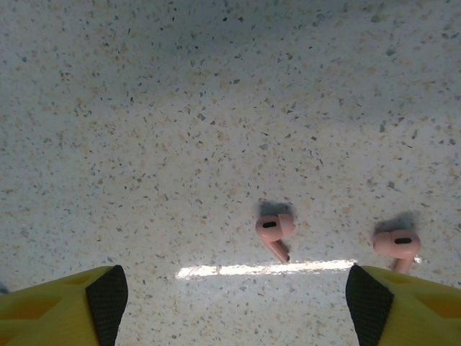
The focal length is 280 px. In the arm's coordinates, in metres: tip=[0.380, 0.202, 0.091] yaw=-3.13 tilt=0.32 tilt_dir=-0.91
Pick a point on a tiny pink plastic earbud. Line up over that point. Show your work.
Tiny pink plastic earbud: at (272, 227)
Spot straight below the gripper: (261, 206)
Error right in the picture ≈ 0.008 m
Error up in the picture ≈ -0.007 m
Picture right, in the arm's axes = (cos(yaw), sin(yaw)) = (cos(-3.13), sin(-3.13)) = (-1.000, -0.012)
Picture up, in the arm's axes = (-sin(yaw), cos(yaw)) = (0.012, -1.000)
Move = error right · picture right + error up · picture up = 0.008 · (-1.000, -0.012) + (-0.007) · (0.012, -1.000) = (-0.008, 0.007) m
Target = tip + move = (0.380, 0.202) + (-0.008, 0.007) = (0.372, 0.209) m
Length of the move = √((-0.008)² + 0.007²) = 0.011 m
Lined up before moving (within 0.02 m)? 0.011 < 0.02, so yes
